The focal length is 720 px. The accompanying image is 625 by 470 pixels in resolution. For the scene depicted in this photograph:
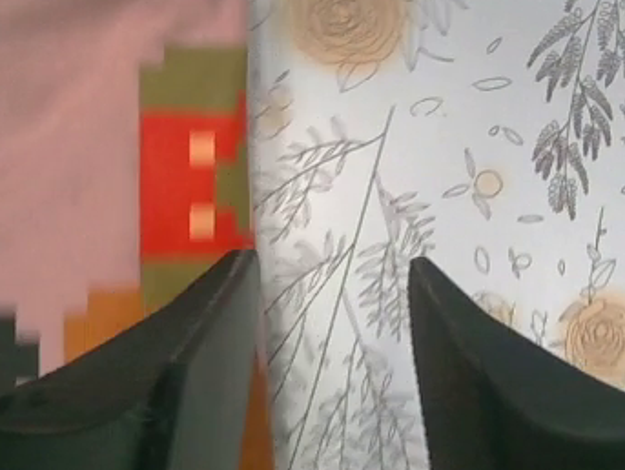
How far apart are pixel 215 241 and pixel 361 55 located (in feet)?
0.270

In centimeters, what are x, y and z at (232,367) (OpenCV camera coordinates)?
(-1.3, 2.2, 12.1)

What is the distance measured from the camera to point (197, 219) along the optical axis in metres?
0.211

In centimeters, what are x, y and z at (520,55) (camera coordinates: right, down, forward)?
(7.2, -6.2, 24.2)

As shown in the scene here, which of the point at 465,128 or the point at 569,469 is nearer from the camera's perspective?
the point at 569,469

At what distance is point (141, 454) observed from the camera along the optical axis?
0.067 m

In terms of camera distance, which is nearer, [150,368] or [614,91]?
[150,368]

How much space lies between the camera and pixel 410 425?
234 millimetres

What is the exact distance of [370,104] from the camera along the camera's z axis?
23.9cm

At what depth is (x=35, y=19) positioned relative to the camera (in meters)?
0.211

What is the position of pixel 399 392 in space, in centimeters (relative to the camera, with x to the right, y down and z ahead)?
(2.8, 5.1, 23.5)

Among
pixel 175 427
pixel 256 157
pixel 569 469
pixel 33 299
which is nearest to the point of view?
pixel 569 469

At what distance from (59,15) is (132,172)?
0.052 m

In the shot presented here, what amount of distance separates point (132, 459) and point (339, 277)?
0.173m

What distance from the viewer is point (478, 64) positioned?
0.792 feet

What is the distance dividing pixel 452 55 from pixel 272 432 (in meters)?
0.138

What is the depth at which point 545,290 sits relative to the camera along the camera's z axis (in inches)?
9.40

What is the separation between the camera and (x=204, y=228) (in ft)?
0.693

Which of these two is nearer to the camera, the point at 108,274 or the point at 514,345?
the point at 514,345

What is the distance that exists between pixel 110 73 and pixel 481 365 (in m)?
0.162

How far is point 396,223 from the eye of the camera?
0.778ft

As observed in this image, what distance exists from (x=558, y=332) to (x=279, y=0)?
0.478ft

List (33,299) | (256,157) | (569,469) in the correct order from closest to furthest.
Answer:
1. (569,469)
2. (33,299)
3. (256,157)
